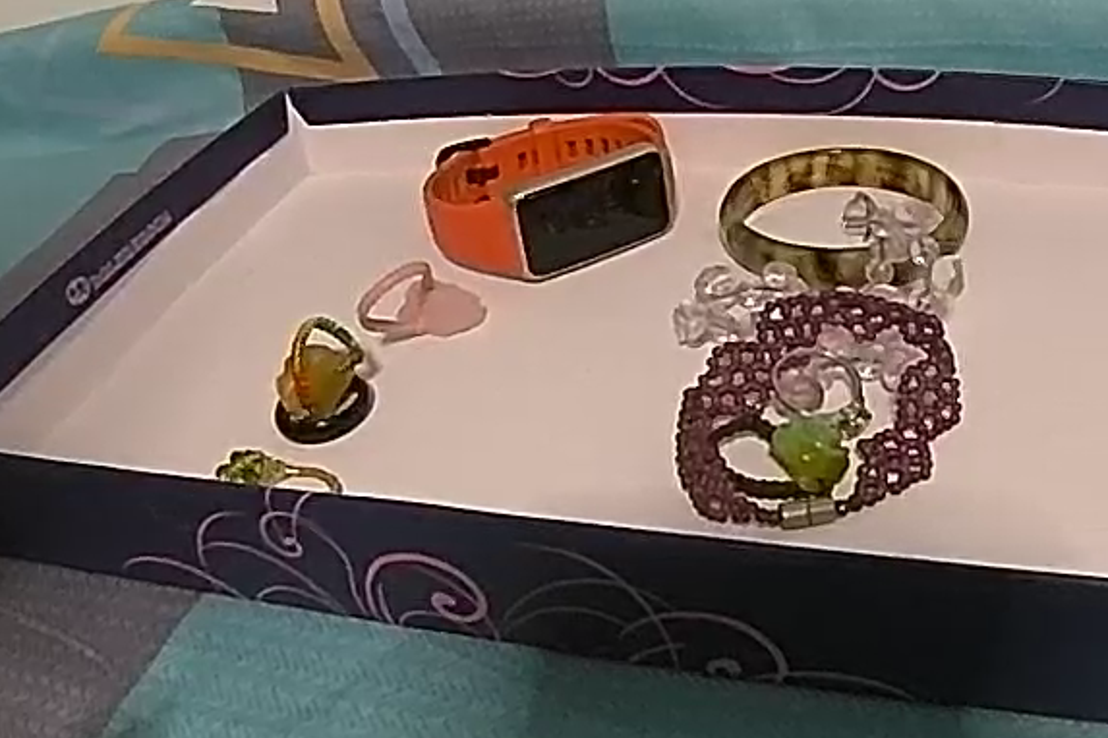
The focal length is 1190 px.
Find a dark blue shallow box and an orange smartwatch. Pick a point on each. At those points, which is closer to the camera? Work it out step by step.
Dark blue shallow box: pixel (749, 607), depth ≈ 17.6 cm
Orange smartwatch: pixel (544, 198), depth ≈ 27.5 cm
Compare the depths: 17.6 < 27.5
Closer: dark blue shallow box
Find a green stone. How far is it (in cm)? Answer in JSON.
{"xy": [813, 451], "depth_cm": 21.6}
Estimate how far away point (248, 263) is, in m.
0.322
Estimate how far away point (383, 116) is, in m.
0.348
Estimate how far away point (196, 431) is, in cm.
26.2
